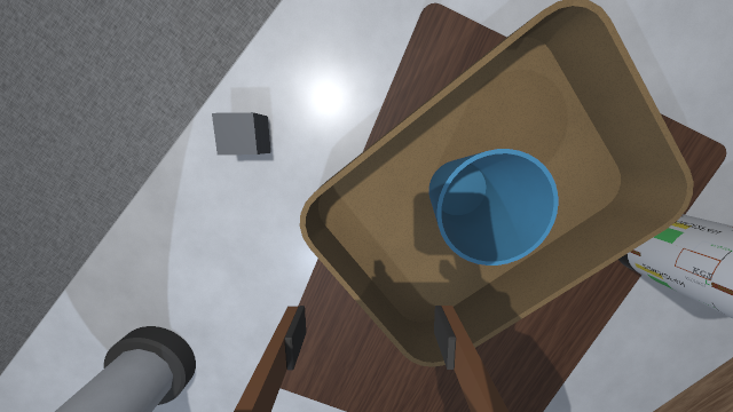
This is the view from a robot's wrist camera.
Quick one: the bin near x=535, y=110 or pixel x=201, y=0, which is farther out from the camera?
Farther: pixel x=201, y=0
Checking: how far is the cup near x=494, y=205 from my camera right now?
Somewhere near 25.1 cm.
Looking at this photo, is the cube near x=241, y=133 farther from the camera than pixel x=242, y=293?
No.
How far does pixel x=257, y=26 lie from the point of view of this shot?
90.5 cm from the camera.
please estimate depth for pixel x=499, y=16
About 24.2 cm.
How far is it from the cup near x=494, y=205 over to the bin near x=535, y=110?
They're about 9.6 cm apart.
